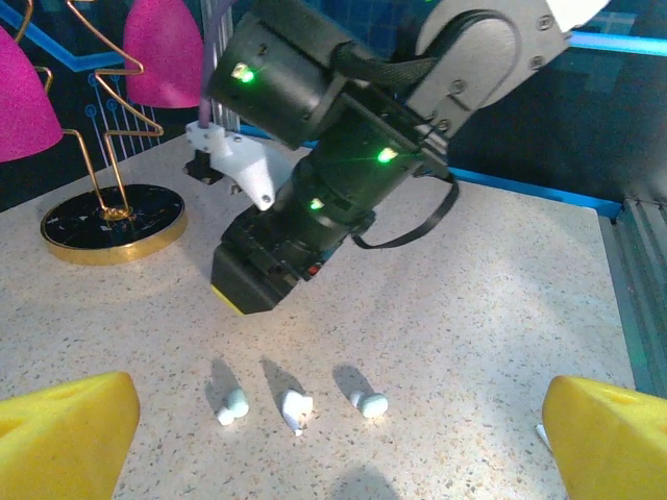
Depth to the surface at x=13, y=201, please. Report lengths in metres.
0.512 m.
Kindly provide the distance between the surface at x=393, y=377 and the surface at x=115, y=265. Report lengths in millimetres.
309 mm.
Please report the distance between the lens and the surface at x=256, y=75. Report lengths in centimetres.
19.9 cm.
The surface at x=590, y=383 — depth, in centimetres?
8.0 cm.
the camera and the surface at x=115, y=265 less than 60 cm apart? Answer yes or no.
Yes.
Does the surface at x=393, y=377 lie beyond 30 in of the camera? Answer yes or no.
No.
